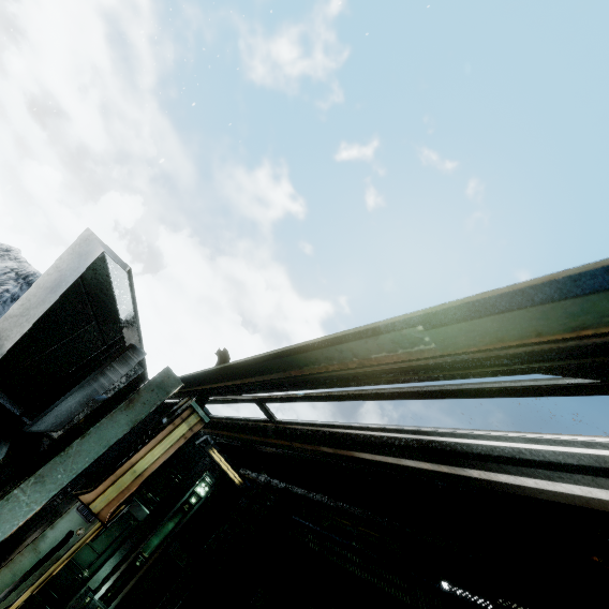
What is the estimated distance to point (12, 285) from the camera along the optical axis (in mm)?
12966

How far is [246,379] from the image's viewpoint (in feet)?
4.70

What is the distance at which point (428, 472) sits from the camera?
9.02 ft

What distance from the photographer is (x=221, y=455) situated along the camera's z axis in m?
10.1

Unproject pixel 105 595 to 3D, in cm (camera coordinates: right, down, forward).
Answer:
(-457, 670, 830)

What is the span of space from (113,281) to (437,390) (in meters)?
1.93

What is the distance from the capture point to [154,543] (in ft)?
29.4

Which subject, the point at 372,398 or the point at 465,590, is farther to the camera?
the point at 465,590

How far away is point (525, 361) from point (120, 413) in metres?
1.95

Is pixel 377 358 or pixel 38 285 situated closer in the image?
pixel 377 358

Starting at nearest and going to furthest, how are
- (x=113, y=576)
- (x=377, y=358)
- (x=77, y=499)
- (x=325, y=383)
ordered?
(x=377, y=358)
(x=325, y=383)
(x=77, y=499)
(x=113, y=576)

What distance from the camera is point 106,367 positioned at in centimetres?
199

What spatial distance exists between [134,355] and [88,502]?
80 cm

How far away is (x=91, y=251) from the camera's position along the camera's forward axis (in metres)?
1.55

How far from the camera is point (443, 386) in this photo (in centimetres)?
200

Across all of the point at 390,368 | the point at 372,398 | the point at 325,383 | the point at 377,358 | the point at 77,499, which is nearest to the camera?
the point at 377,358

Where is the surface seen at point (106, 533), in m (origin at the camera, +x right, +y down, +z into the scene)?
(-4.90, 5.67, 8.89)

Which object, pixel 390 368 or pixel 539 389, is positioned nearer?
pixel 390 368

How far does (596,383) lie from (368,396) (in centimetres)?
146

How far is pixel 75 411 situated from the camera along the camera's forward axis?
2.09 metres

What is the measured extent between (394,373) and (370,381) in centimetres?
33

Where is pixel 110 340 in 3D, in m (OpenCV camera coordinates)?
(-1.21, 0.22, 2.20)

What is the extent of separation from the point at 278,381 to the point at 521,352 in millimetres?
929
